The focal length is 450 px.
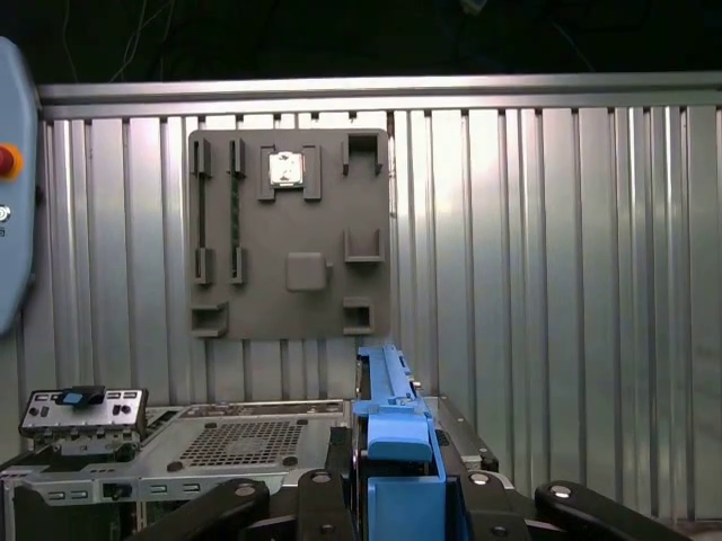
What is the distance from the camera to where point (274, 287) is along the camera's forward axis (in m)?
0.462

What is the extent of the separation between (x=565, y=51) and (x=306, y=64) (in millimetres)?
758

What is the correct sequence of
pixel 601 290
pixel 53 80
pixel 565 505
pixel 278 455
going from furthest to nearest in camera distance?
pixel 53 80 → pixel 601 290 → pixel 278 455 → pixel 565 505

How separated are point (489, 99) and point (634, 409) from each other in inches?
14.57

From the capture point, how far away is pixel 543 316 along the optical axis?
1.565ft

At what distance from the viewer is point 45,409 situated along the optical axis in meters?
0.335

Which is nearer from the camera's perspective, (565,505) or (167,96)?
(565,505)

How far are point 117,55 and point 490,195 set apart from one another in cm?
127.8

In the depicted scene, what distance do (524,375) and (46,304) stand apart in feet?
1.677

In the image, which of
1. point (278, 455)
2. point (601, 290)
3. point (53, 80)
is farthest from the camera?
point (53, 80)

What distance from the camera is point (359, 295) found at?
46.5cm

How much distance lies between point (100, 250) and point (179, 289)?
9.3 cm

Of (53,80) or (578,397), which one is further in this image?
(53,80)

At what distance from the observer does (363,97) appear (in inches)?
18.46

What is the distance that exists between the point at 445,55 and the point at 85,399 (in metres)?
1.285

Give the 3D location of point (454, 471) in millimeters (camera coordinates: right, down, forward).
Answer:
(25, 53, 120)

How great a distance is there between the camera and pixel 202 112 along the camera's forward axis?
1.524ft

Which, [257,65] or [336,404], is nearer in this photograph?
[336,404]

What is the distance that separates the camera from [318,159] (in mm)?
450

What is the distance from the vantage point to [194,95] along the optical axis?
464 millimetres

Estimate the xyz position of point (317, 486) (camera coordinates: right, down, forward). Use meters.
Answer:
(-0.010, 0.050, 0.106)

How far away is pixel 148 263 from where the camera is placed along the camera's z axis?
46.9cm

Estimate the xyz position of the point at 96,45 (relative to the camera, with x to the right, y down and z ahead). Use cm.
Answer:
(-76.1, -66.5, 126.8)
